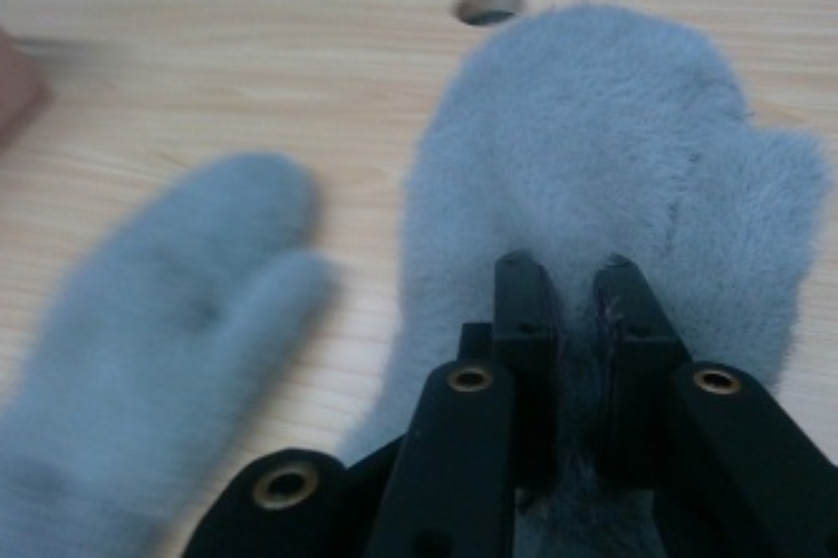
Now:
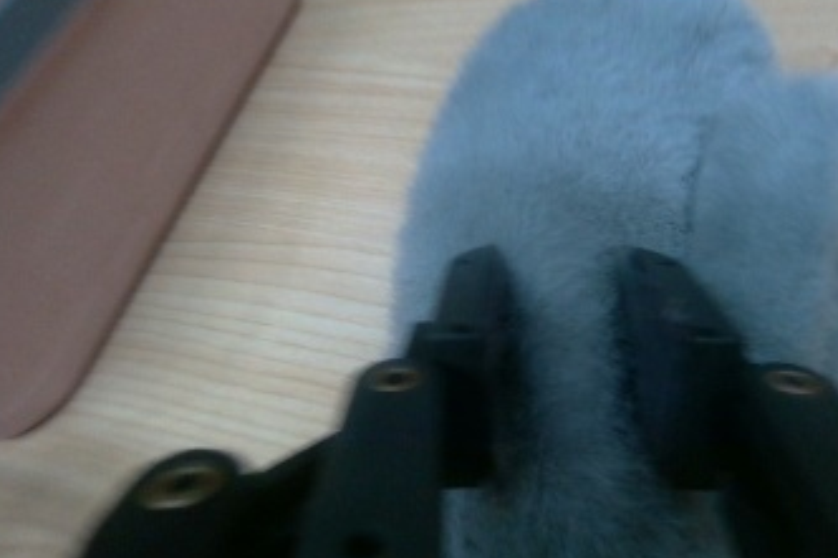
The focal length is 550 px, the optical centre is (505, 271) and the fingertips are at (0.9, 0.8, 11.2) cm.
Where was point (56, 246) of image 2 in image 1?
out of view
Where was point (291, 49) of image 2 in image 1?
[28, 134]
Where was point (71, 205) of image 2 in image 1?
out of view
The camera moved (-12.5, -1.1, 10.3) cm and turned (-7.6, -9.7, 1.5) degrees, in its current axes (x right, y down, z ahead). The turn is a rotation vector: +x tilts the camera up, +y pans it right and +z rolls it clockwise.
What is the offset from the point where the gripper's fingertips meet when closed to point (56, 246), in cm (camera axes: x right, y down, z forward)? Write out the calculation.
In image 1: out of view, so can't triangulate
Depth ≈ 18.3 cm
Right of the camera ≈ -15.1 cm
Down from the camera ≈ -0.9 cm
Offset = (right, down, depth) − fingertips = (-15.1, -0.9, 18.3) − (0.9, 0.8, 11.2) = (-16.0, -1.7, 7.1) cm
Is that point where the fingertips would close? no
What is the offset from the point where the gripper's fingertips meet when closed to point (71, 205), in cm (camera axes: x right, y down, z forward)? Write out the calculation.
In image 1: out of view, so can't triangulate
Depth ≈ 18.5 cm
Right of the camera ≈ -14.8 cm
Down from the camera ≈ -2.2 cm
Offset = (right, down, depth) − fingertips = (-14.8, -2.2, 18.5) − (0.9, 0.8, 11.2) = (-15.7, -3.0, 7.3) cm
Is that point where the fingertips would close? no
